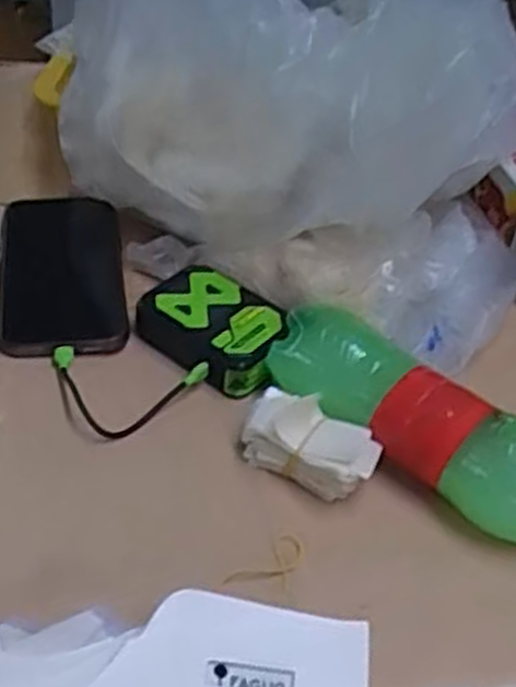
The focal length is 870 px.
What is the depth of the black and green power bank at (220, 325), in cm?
53.9
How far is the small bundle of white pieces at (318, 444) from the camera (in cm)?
46.7
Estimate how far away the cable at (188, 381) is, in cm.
51.6
